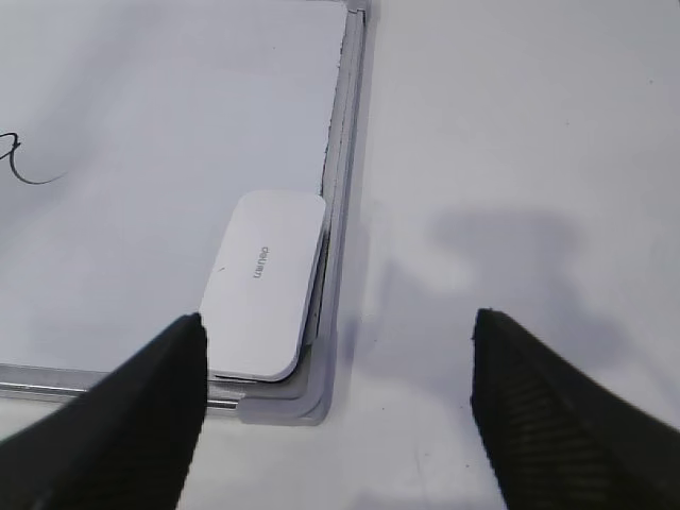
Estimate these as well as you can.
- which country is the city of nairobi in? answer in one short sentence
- nairobi is in kenya.
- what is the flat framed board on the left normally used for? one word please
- writing
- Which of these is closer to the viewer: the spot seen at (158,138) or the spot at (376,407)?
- The spot at (376,407).
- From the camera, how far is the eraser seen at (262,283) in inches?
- Roughly 12.1 inches.
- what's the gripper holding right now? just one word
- nothing
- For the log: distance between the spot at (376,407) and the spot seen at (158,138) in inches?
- Roughly 11.1 inches.
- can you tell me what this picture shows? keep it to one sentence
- a white rounded block sits on the corner of a grey-framed whiteboard with a dark squiggle on it, on a pale surface, with two dark gripper fingers in the foreground.
